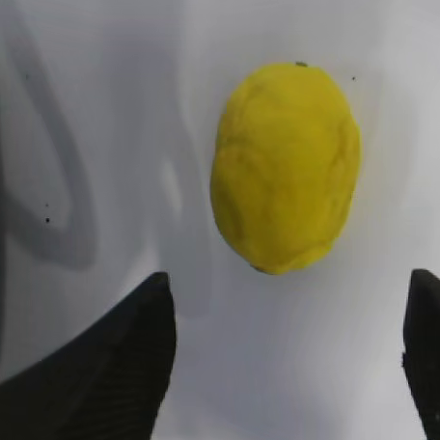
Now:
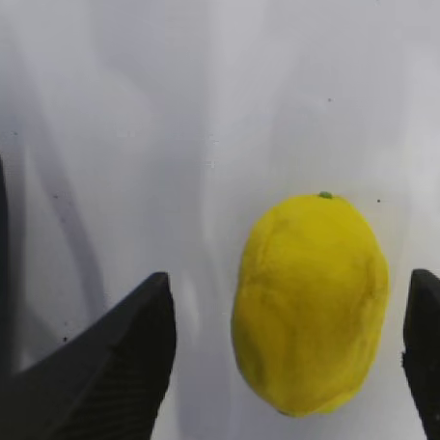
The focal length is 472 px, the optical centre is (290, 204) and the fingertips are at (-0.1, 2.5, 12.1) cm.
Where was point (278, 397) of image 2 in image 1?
[255, 250]
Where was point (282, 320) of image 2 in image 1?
[258, 178]
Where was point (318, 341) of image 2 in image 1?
[293, 197]
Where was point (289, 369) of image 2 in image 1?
[266, 224]
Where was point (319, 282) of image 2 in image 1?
[294, 142]
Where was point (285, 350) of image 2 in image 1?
[261, 206]
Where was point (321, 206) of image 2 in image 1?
[297, 73]
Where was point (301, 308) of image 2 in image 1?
[277, 166]
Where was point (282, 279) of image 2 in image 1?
[259, 139]
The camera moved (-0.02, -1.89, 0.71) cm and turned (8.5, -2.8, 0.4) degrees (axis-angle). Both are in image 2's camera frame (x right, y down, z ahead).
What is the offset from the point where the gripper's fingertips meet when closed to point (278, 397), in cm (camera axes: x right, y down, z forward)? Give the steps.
In image 1: (255, 250)
Lens distortion: small
Corrected for the turn = (255, 250) rotated by (-8.5, 2.8, -0.4) degrees = (278, 322)
Disparity in y = 322 - 397 = -75 px
Pixels from centre = 322 - 204 = 118 px
Depth = (focal length × move down - pixels from centre × move ahead) / disparity = (472 × (-1.89) - 118 × 0.71) / (-75) = (-892.08 - 83.78) / (-75) = -975.86 / (-75) = 13.0 cm
Right of the camera = (x - centre x) × depth / focal length = (278 - 290) × 13.0 / 472 = -0.3 cm
Down from the camera = (y - centre y) × depth / focal length = (397 - 204) × 13.0 / 472 = 5.3 cm
Offset = (right, down, depth) - fingertips = (-0.3, 5.3, 13.0) - (-0.1, 2.5, 12.1) = (-0.2, 2.8, 0.9) cm
Between the fingers? no
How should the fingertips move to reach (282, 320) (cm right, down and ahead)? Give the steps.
In image 1: (258, 178)
Lens distortion: small
Corrected for the turn = (258, 178) rotated by (-8.5, 2.8, -0.4) degrees = (281, 248)
Disparity in y = 248 - 320 = -72 px
Pixels from centre = 248 - 204 = 44 px
Depth = (focal length × move down - pixels from centre × move ahead) / disparity = (472 × (-1.89) - 44 × 0.71) / (-72) = (-892.08 - 31.24) / (-72) = -923.32 / (-72) = 12.8 cm
Right of the camera = (x - centre x) × depth / focal length = (282 - 290) × 12.8 / 472 = -0.2 cm
Down from the camera = (y - centre y) × depth / focal length = (320 - 204) × 12.8 / 472 = 3.1 cm
Offset = (right, down, depth) - fingertips = (-0.2, 3.1, 12.8) - (-0.1, 2.5, 12.1) = (-0.1, 0.6, 0.7) cm
Between the fingers? yes
